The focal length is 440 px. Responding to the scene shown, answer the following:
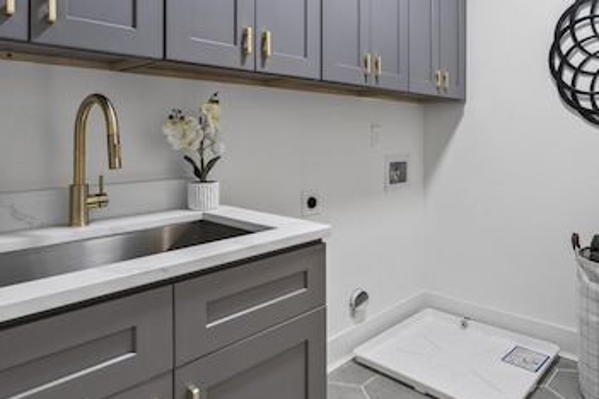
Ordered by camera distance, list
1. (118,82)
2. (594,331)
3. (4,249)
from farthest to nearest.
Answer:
(594,331), (118,82), (4,249)

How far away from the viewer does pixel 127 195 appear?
157 cm

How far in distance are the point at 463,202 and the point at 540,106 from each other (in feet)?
2.38

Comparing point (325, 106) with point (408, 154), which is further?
point (408, 154)

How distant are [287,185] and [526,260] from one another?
1.41 metres

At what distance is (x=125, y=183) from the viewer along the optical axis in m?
1.57

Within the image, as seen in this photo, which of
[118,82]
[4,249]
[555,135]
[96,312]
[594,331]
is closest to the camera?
[96,312]

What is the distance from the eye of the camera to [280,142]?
2.01 m

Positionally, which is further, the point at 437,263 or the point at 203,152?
the point at 437,263

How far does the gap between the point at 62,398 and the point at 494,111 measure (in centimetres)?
232

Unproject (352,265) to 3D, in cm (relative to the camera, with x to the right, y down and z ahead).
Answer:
(30, 33, 239)

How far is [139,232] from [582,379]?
1.91m

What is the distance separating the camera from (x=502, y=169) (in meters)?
2.42

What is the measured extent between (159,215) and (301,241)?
56 cm

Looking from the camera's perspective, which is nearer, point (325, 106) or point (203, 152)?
point (203, 152)

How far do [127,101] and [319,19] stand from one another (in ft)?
2.42

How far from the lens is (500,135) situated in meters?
2.41

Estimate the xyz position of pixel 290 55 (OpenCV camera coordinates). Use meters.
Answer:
(-0.02, -0.52, 1.53)

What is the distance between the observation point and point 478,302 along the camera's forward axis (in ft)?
8.61

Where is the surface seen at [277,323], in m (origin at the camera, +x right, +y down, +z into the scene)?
(-0.05, 0.33, 1.28)

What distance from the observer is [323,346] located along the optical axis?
56.0 inches

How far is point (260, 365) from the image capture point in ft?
4.12

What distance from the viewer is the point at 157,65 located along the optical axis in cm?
144
